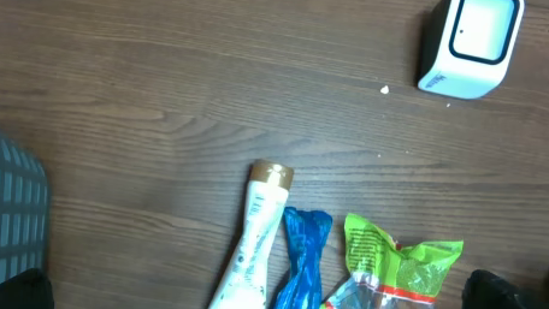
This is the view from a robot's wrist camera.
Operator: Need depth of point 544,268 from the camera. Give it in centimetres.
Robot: Roughly 51.7 centimetres.
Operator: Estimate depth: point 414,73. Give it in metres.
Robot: I'd estimate 0.538 metres.
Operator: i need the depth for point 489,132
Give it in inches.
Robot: 21.2 inches from the camera.
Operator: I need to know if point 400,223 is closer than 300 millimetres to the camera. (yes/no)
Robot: No
